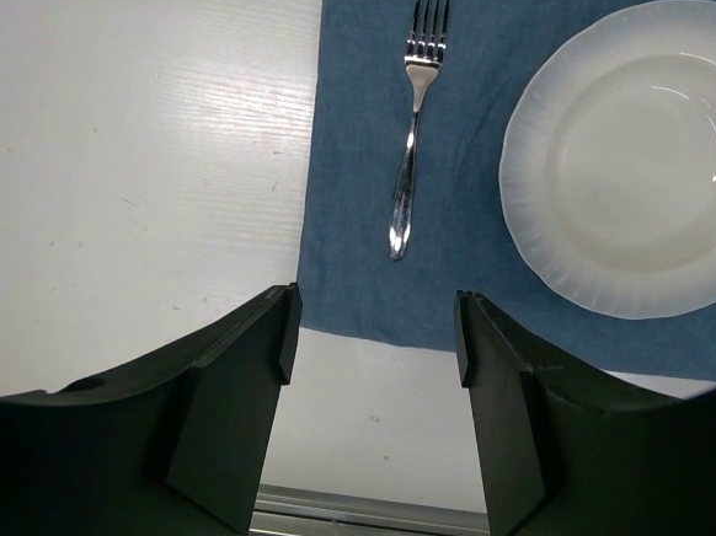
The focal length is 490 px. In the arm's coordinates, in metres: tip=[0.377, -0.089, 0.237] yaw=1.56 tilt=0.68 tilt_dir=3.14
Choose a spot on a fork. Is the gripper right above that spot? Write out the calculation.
Fork: pixel (425, 51)
Going straight down, the gripper lands at: (389, 208)
Gap right in the picture ≈ 0.024 m
Gap up in the picture ≈ 0.111 m
Picture right, in the arm's axes = (cos(yaw), sin(yaw)) = (cos(1.56), sin(1.56)) = (0.011, 1.000)
Picture up, in the arm's axes = (-sin(yaw), cos(yaw)) = (-1.000, 0.011)
Move = gap right * picture right + gap up * picture up = 0.024 * (0.011, 1.000) + 0.111 * (-1.000, 0.011) = (-0.111, 0.025) m
Target = tip + move = (0.377, -0.089) + (-0.111, 0.025) = (0.266, -0.064) m
Distance to move = sqrt((-0.111)^2 + 0.025^2) = 0.114 m
Lined up (within 0.02 m)? 0.114 >= 0.02, so no
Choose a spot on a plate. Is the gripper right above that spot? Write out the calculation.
Plate: pixel (644, 164)
Going straight down, the gripper lands at: (389, 208)
Gap right in the picture ≈ 0.184 m
Gap up in the picture ≈ 0.035 m
Picture right, in the arm's axes = (cos(yaw), sin(yaw)) = (cos(1.56), sin(1.56)) = (0.011, 1.000)
Picture up, in the arm's axes = (-sin(yaw), cos(yaw)) = (-1.000, 0.011)
Move = gap right * picture right + gap up * picture up = 0.184 * (0.011, 1.000) + 0.035 * (-1.000, 0.011) = (-0.033, 0.184) m
Target = tip + move = (0.377, -0.089) + (-0.033, 0.184) = (0.344, 0.095) m
Distance to move = sqrt((-0.033)^2 + 0.184^2) = 0.187 m
Lined up (within 0.02 m)? 0.187 >= 0.02, so no
